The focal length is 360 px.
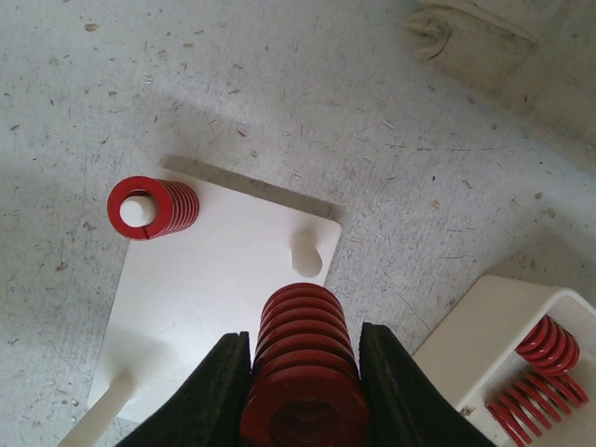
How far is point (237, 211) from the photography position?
0.743 feet

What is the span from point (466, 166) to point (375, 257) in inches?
3.25

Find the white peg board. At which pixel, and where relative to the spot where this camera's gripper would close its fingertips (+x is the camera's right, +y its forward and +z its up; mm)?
(223, 279), offset (-46, 132, -3)

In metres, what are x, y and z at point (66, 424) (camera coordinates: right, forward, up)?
(-0.148, 0.232, -0.131)

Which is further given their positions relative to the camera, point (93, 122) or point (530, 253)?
point (530, 253)

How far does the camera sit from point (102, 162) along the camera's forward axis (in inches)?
8.68

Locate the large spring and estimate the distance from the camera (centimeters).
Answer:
(303,354), 8.3 centimeters

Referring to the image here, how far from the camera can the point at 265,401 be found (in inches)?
3.04

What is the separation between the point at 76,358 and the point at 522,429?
0.285 metres

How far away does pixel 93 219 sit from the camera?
0.223m

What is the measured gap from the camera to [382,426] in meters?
0.073

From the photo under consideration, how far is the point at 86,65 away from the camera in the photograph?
216 millimetres

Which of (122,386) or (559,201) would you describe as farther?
(559,201)

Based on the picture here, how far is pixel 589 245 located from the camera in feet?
0.787

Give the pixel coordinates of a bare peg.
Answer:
(305,253)

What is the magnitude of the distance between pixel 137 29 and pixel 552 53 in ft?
0.803

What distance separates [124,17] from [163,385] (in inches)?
8.99

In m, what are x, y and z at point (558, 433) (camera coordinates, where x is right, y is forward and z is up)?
(0.165, 0.225, -0.133)

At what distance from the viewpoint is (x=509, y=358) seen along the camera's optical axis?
24.4 cm

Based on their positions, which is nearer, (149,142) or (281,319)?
(281,319)
